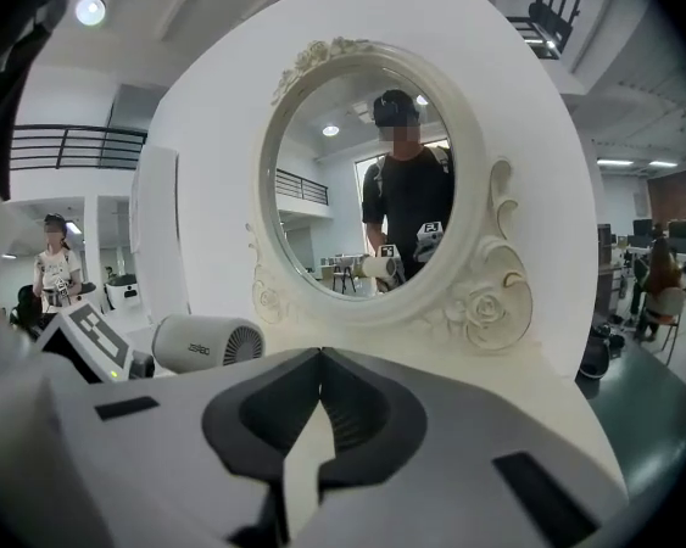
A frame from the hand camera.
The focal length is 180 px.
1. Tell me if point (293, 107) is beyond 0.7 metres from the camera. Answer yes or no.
No
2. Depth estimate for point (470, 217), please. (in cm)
25.1 centimetres
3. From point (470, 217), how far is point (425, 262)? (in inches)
4.1 inches
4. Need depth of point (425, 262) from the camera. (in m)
0.312 metres
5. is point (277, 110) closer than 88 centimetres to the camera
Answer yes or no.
Yes
